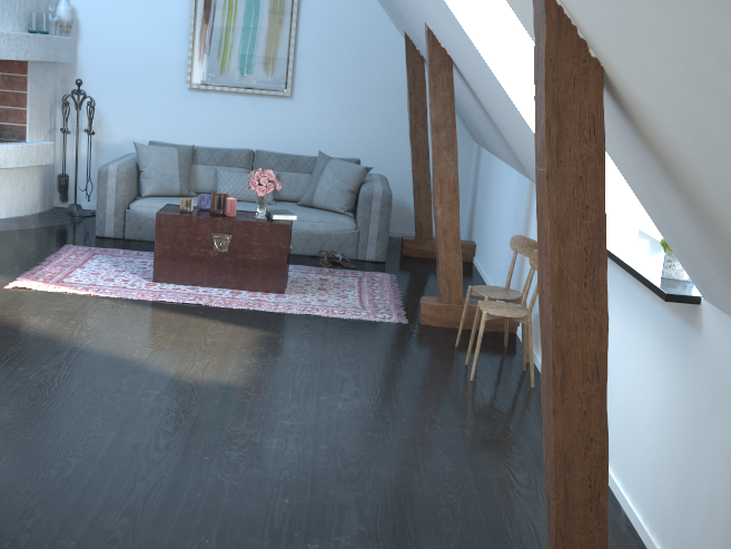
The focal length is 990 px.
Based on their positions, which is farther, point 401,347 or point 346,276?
point 346,276

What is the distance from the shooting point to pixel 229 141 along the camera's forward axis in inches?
361

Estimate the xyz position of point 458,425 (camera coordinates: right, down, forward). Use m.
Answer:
(0.43, 0.71, 4.65)

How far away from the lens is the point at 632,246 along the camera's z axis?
424cm

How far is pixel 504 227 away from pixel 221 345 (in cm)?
261

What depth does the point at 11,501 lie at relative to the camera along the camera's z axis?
3420mm

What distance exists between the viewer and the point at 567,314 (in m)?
2.65

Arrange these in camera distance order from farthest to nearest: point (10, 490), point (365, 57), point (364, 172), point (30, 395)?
point (365, 57), point (364, 172), point (30, 395), point (10, 490)

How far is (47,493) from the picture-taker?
351 centimetres

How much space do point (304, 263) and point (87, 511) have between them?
14.9 ft

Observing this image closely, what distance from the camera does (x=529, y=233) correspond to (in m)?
6.33

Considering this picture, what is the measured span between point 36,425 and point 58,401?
0.31m

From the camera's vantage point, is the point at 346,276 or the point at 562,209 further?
the point at 346,276

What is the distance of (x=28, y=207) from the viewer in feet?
28.7

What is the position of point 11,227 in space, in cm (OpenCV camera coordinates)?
(-299, -40, 813)

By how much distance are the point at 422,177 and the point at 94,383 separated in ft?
14.2

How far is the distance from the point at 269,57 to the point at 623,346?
5.68 meters

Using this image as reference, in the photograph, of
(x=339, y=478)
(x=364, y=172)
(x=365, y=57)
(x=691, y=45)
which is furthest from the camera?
(x=365, y=57)

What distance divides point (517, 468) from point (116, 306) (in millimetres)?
2911

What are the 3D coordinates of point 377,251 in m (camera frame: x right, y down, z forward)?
(0.10, -0.19, 8.11)

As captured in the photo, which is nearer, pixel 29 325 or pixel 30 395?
pixel 30 395

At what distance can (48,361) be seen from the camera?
4.92 m

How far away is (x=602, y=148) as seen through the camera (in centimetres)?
255
